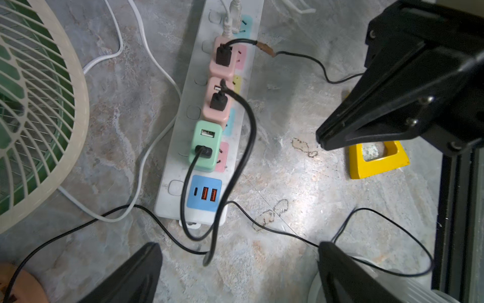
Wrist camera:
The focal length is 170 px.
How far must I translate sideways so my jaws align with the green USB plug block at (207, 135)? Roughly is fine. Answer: left: 3 centimetres
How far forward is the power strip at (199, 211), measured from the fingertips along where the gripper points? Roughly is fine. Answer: 8 centimetres
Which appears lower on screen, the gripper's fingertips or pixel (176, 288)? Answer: pixel (176, 288)
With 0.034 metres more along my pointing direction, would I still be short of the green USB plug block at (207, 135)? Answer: yes
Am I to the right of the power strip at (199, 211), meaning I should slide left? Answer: yes
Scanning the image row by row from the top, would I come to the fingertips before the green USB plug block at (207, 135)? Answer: no
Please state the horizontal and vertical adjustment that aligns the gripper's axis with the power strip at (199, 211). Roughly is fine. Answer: left: 4 centimetres, down: 5 centimetres
